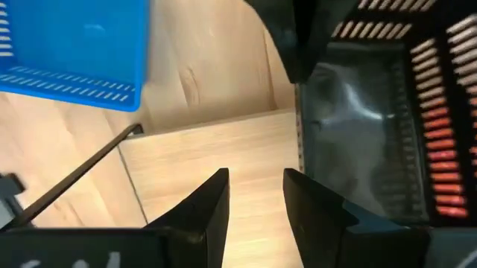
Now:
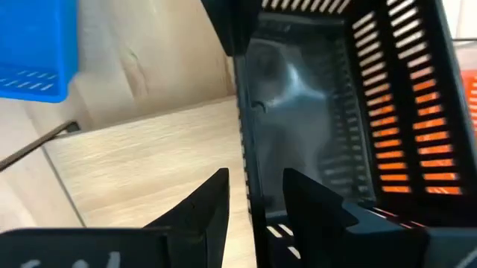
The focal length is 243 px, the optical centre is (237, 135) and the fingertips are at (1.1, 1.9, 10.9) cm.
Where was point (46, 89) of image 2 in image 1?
[124, 100]
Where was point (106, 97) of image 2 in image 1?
[165, 104]
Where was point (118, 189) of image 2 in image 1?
[175, 185]
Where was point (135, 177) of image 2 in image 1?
[190, 176]
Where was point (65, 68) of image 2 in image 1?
[139, 81]
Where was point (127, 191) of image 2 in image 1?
[182, 188]
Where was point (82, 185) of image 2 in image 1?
[146, 179]
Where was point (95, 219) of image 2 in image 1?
[153, 209]
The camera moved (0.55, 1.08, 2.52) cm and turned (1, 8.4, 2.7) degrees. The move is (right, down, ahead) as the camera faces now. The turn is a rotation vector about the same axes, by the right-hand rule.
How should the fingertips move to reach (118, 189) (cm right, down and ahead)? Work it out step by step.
Match in image 1: (175, 185)
Lens distortion: small
With the camera's turn undone = (175, 185) rotated by (-1, -8.4, -2.7) degrees = (138, 196)
Shift in x = 138 - 118 = 20 px
Pixels from centre = 138 - 237 = -99 px
Depth = (focal length × move right - pixels from centre × move ahead) / shift = (243 × 0.55 - (-99) × 2.52) / 20 = (133.65 - (-249.48)) / 20 = 383.13 / 20 = 19.2 cm
Right of the camera = (x - centre x) × depth / focal length = (118 - 237) × 19.2 / 243 = -9.4 cm
Down from the camera = (y - centre y) × depth / focal length = (189 - 135) × 19.2 / 243 = 4.3 cm
Offset = (right, down, depth) - fingertips = (-9.4, 4.3, 19.2) - (1.1, 1.9, 10.9) = (-10.5, 2.4, 8.3) cm
Would closing now pinch that exact spot? no
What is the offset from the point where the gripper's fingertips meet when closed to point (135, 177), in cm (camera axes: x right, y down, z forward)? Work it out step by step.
Match in image 1: (190, 176)
Lens distortion: small, but the parallax is too slight for a reliable depth
Depth by eye ≈ 20.1 cm
Right of the camera = (x - centre x) × depth / focal length = (135 - 237) × 20.1 / 243 = -8.4 cm
Down from the camera = (y - centre y) × depth / focal length = (177 - 135) × 20.1 / 243 = 3.5 cm
Offset = (right, down, depth) - fingertips = (-8.4, 3.5, 20.1) - (1.1, 1.9, 10.9) = (-9.5, 1.6, 9.2) cm
Would closing now pinch that exact spot? no
